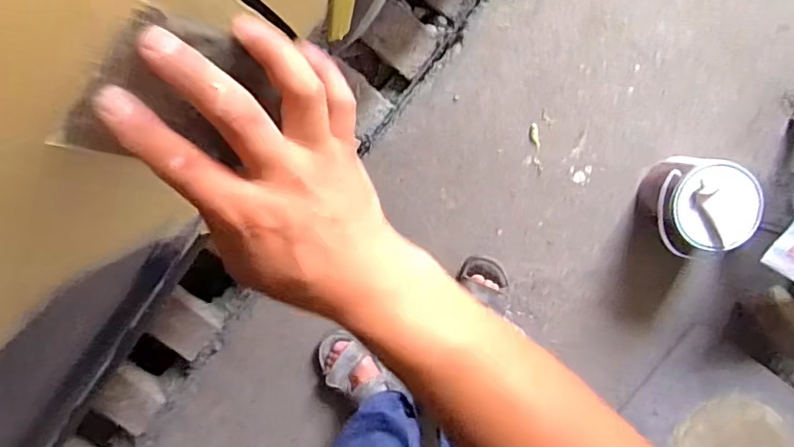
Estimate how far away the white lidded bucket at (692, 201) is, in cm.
101.8
